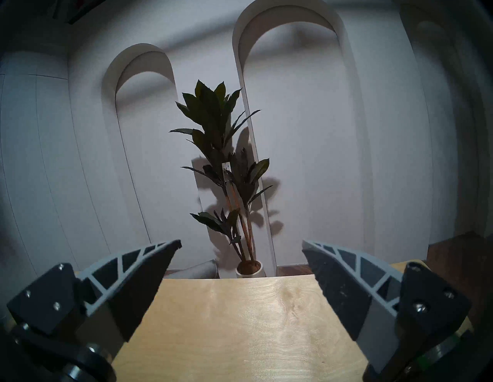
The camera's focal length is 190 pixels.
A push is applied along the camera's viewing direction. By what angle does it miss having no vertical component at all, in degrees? 13°
